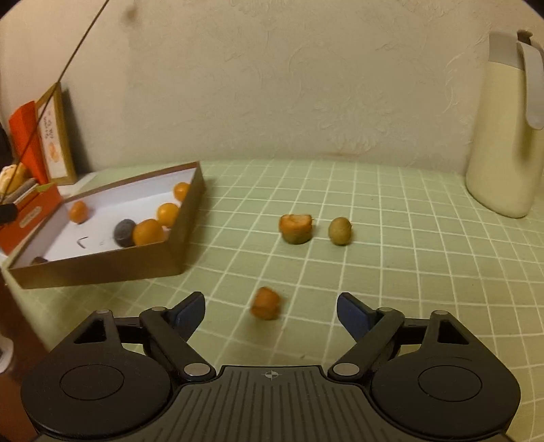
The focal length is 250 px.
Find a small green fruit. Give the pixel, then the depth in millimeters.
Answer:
(339, 230), 254 millimeters

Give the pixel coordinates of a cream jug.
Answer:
(503,136)

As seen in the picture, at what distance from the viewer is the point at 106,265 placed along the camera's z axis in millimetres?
241

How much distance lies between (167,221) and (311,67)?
0.34m

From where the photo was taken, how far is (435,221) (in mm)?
273

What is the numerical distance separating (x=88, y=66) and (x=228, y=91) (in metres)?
0.46

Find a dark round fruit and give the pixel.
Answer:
(124,231)

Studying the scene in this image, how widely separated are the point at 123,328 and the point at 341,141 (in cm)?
44.5

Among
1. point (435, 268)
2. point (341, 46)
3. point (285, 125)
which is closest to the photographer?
point (435, 268)

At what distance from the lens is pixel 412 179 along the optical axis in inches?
14.05

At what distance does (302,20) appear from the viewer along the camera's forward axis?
0.31m

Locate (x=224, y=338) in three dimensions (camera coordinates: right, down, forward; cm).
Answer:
(-3.9, 8.5, 19.4)

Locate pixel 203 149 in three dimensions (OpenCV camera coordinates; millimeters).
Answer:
(-152, -188, 527)

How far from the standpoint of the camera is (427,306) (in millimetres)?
188

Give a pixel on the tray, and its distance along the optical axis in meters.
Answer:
(184,234), 0.283 meters

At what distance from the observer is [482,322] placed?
0.16 metres

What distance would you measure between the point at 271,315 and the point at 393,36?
436mm

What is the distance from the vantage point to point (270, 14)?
314 mm

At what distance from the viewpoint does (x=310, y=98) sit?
397mm

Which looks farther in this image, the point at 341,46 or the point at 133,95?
the point at 133,95

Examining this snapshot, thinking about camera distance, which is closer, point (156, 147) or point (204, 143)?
point (204, 143)
